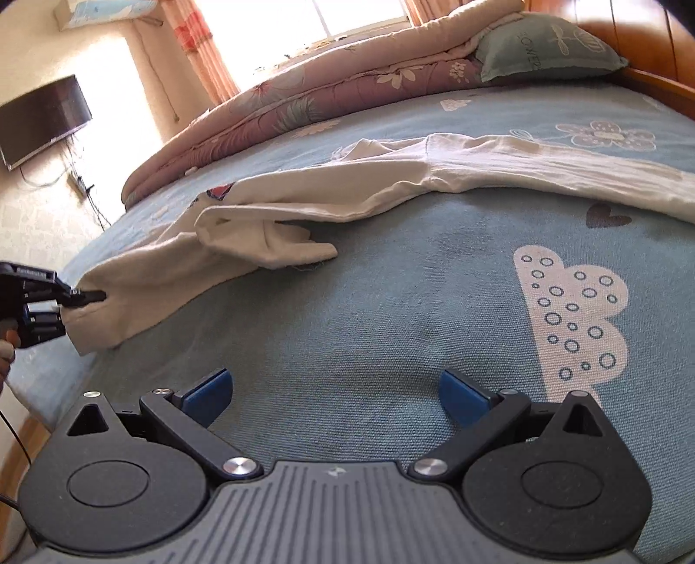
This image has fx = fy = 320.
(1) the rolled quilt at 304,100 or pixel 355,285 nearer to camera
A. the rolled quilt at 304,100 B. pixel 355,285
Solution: B
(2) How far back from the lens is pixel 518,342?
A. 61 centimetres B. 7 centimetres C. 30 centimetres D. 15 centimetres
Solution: D
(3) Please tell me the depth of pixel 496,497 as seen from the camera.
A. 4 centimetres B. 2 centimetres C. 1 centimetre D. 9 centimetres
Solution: A
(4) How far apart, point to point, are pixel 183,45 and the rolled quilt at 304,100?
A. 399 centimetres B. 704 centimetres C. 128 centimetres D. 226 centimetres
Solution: D
